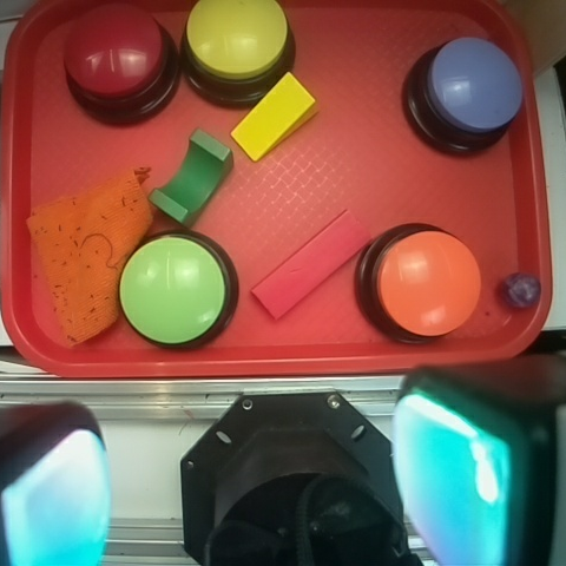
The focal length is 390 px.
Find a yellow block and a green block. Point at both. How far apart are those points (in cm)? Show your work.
Yellow block: pixel (274, 116), depth ≈ 27.9 cm
Green block: pixel (196, 177), depth ≈ 27.9 cm
Gap in the image plane ≈ 7.2 cm
Depth gap = 27.9 − 27.9 = 0.0 cm
Total distance = √(gap in the image plane² + depth gap²) = √(7.2² + 0.0²) = 7.2 cm
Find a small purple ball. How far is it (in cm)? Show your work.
Position in the image: (519, 290)
Edge pixels: (499, 291), (540, 291)
Span in pixels = 540 − 499 = 41 px
Actual span ≈ 2.8 cm
Depth = focal length × actual span / span in pixels = 390 × 2.8 / 41 = 26.6 cm
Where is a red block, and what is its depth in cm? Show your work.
Position in the image: (311, 265)
Edge pixels: (263, 305), (361, 222)
Span in pixels = √((361 − 263)² + (305 − 222)²) = 128 px
Actual span ≈ 9.2 cm
Depth = focal length × actual span / span in pixels = 390 × 9.2 / 128 = 28.0 cm
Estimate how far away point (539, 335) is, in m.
0.299
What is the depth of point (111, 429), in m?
0.278
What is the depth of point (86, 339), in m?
0.272
